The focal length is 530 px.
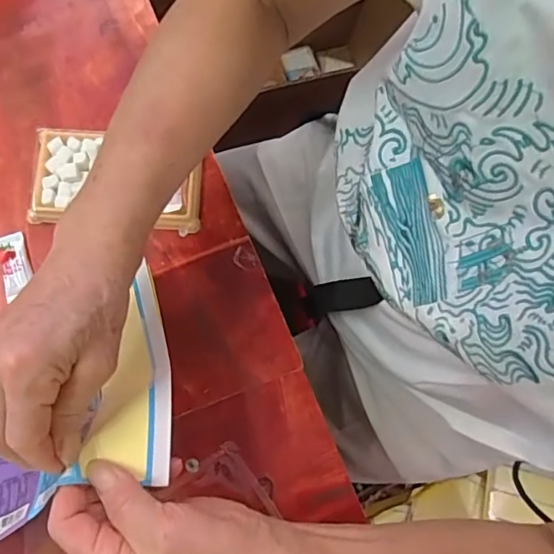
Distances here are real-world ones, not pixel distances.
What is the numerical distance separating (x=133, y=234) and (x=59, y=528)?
155 mm

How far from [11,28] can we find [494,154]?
16.29 inches

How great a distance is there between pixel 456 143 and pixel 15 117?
35.0 centimetres

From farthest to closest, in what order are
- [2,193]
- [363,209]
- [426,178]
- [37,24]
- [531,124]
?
1. [37,24]
2. [2,193]
3. [363,209]
4. [426,178]
5. [531,124]

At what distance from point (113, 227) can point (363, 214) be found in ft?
0.55

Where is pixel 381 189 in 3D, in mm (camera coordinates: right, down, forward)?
(61, -53, 349)

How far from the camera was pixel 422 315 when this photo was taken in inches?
12.84

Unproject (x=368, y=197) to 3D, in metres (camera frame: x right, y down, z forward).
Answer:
(0.054, -0.049, 0.352)

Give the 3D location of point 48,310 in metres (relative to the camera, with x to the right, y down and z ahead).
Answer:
(-0.110, 0.016, 0.239)

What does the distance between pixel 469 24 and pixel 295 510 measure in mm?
315

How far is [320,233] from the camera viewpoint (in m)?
0.50

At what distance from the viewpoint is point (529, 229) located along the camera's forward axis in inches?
11.02

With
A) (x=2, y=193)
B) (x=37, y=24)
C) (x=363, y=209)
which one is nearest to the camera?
(x=363, y=209)

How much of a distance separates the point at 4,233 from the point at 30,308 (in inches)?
7.91

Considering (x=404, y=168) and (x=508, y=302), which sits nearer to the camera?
(x=508, y=302)

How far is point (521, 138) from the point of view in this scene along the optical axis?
0.27 metres

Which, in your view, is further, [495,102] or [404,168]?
[404,168]

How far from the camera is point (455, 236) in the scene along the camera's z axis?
313 mm

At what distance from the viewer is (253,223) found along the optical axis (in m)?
0.59

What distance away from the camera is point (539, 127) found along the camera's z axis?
26.0 cm

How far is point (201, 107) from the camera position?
0.31 m

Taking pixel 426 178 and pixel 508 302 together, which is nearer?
pixel 508 302

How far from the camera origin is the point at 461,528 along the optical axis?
1.079 feet
